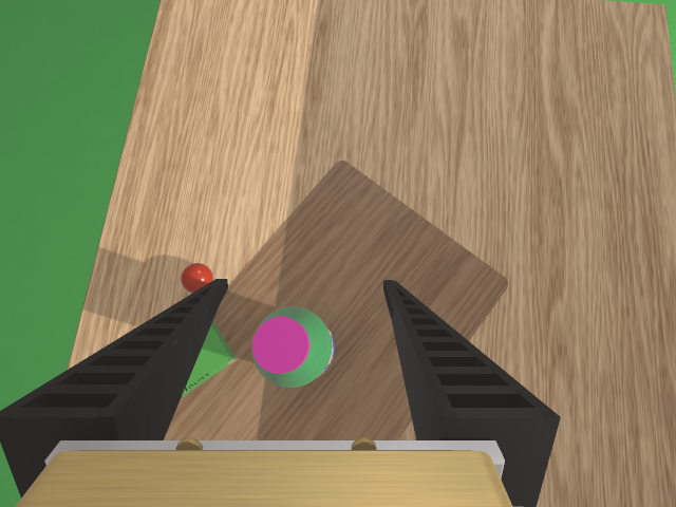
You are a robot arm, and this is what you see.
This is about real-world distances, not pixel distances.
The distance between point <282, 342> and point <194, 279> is 17.2 centimetres.
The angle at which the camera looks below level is 76 degrees.
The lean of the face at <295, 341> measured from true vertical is 90 degrees.
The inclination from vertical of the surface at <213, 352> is 90 degrees.
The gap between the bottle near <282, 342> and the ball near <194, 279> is 7.8 centimetres.
